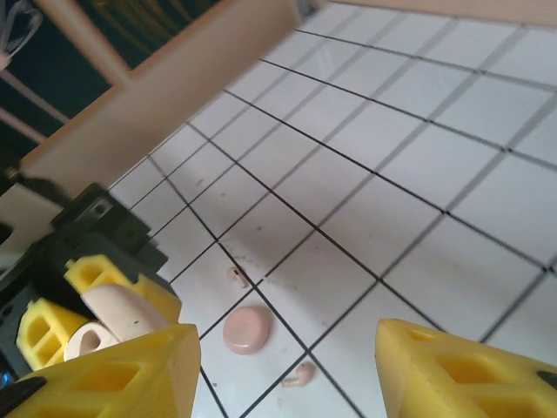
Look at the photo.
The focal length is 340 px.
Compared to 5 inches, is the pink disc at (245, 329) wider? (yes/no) No
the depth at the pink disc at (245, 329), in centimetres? Approximately 36 centimetres
